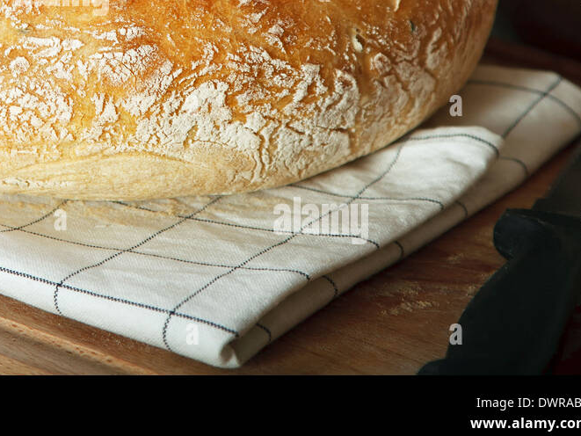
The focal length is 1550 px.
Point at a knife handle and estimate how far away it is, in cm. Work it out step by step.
Pixel: (525, 296)
Opposite edges: (472, 374), (577, 218)
Size in pixels = √((577 − 472)² + (374 − 218)²) = 188 px
True size ≈ 5.2 cm
Depth = focal length × true size / size in pixels = 1550 × 5.2 / 188 = 42.9 cm
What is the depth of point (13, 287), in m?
0.470
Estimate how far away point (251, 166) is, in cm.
49.5
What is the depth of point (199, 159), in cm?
49.0
